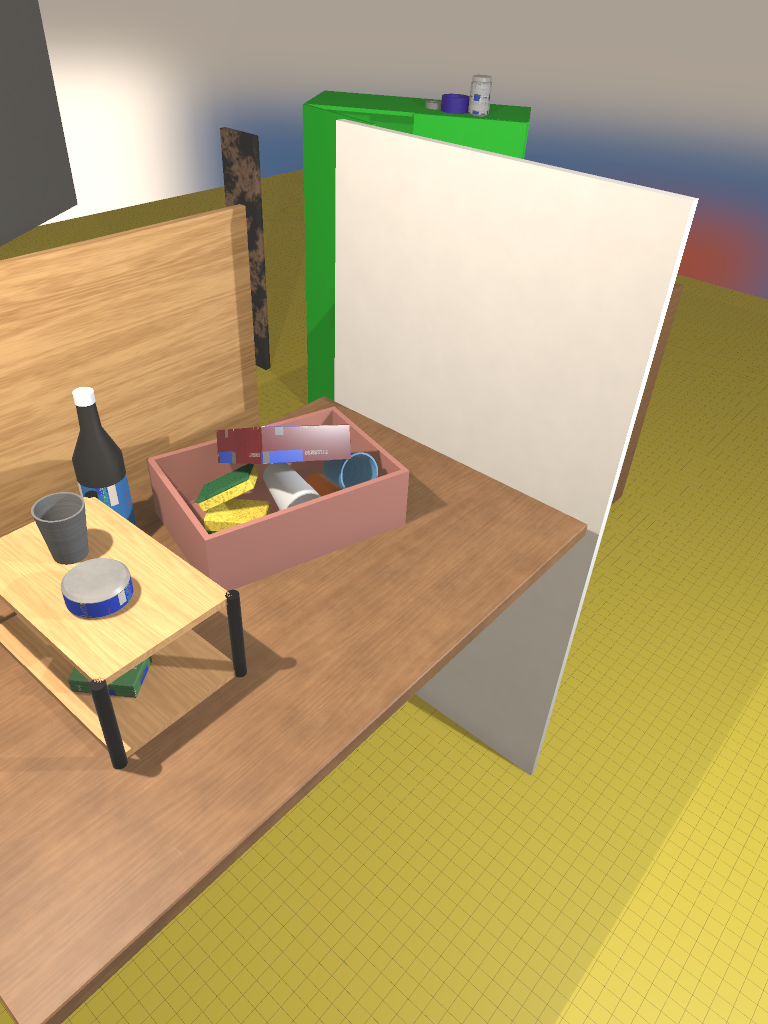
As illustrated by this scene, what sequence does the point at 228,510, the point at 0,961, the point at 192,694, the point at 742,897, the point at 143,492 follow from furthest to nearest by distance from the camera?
the point at 742,897, the point at 143,492, the point at 228,510, the point at 192,694, the point at 0,961

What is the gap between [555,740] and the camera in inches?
80.90

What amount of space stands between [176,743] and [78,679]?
16.5cm

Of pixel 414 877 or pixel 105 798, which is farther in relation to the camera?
pixel 414 877

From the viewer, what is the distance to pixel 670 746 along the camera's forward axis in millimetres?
2056

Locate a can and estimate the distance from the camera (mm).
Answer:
(97, 588), 949 mm

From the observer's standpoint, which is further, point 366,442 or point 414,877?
point 414,877

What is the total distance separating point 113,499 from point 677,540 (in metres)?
2.192

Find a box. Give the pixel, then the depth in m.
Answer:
[284,444], 1.210 m

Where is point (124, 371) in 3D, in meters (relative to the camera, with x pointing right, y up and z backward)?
(-0.558, 0.302, -1.614)

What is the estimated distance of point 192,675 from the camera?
1.073 metres

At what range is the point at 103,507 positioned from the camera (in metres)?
1.138

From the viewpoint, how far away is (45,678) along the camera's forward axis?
105.7cm

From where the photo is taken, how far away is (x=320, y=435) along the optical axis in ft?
4.080

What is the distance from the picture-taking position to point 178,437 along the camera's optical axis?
5.945 feet

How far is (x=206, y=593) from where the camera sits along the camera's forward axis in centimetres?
100.1

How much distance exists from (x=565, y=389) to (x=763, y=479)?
2.160 m

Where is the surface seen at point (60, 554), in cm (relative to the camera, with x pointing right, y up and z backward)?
(-43.9, -5.8, -101.8)

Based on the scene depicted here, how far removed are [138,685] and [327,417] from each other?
652mm
